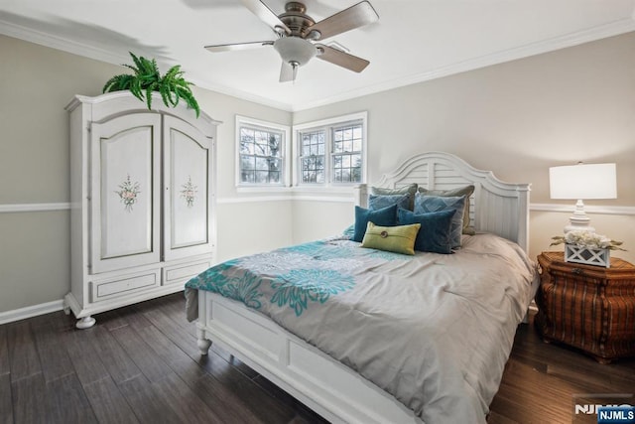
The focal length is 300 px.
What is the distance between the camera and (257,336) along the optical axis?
1800 millimetres

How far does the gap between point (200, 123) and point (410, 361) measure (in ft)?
9.95

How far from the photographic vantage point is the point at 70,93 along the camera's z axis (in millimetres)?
2848

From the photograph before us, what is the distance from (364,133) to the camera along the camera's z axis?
13.3 feet

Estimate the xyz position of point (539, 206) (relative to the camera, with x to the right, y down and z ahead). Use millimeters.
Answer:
(2084, -56, 2803)

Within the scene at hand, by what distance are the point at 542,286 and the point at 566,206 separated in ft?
2.72

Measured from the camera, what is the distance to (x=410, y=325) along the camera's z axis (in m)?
1.19

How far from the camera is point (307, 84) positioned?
3883 mm

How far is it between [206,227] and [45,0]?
2.19m

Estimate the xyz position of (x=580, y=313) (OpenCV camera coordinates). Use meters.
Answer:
(1.88, 0.72, 2.13)

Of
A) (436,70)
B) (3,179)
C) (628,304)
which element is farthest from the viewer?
(436,70)

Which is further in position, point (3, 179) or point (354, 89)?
point (354, 89)

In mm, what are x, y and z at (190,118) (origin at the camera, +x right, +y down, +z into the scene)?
(-1320, -973, 3111)

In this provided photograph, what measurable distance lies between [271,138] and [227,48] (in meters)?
2.56

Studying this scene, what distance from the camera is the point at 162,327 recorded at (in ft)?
8.40

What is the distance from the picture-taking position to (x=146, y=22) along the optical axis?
246 cm

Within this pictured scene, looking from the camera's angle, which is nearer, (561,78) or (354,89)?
(561,78)

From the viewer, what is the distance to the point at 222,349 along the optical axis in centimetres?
217

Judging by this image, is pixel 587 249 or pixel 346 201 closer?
pixel 587 249

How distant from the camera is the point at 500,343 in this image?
4.36 ft

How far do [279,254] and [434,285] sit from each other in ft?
3.77

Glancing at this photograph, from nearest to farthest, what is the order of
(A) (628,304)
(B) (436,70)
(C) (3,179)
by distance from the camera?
(A) (628,304) < (C) (3,179) < (B) (436,70)

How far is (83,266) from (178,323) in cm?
91
